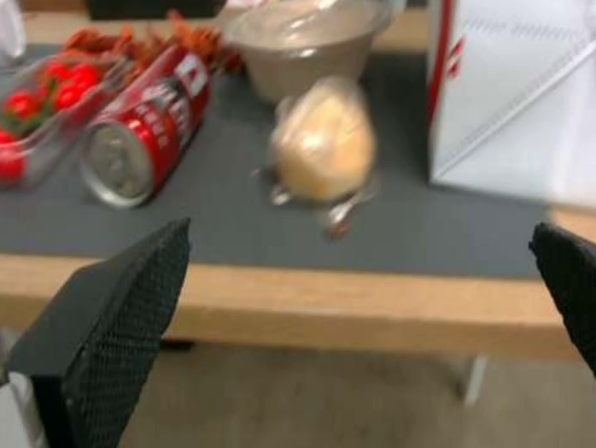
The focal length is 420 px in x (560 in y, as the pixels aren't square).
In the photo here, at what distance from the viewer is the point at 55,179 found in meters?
0.353

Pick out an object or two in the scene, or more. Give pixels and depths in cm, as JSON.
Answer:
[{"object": "table", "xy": [341, 305], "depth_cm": 23.8}]

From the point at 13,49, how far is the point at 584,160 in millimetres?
642

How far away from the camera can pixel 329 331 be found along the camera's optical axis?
0.236 meters

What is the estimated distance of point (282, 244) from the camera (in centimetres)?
28.1

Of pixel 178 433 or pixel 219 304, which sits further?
pixel 178 433

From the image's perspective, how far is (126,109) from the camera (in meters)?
0.312

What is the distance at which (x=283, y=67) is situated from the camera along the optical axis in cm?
39.1

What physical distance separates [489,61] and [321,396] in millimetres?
909

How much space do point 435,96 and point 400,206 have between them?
0.077 meters

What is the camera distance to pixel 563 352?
0.219 m

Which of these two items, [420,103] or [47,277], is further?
[420,103]

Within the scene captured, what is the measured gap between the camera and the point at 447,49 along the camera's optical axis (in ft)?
0.929

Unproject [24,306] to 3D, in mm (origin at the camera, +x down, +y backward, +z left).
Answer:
(37, -260, 164)

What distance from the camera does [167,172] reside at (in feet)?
1.101

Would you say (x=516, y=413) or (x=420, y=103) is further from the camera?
(x=516, y=413)

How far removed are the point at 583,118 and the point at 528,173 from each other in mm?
44

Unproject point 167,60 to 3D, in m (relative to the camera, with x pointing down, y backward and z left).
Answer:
(-0.112, -0.384, 0.118)
